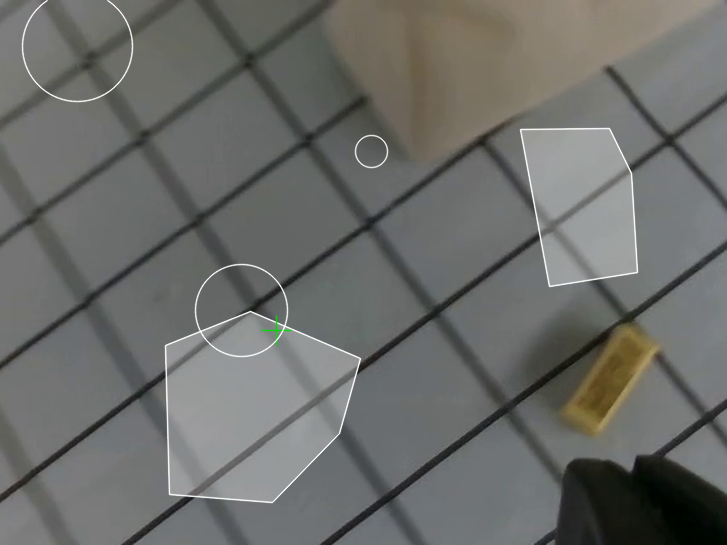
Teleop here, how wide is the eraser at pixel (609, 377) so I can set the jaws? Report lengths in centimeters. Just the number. 1.4
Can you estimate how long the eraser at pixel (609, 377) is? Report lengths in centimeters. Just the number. 3.9
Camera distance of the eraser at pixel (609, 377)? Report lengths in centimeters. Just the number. 25.8
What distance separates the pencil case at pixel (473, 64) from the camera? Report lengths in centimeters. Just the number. 25.3
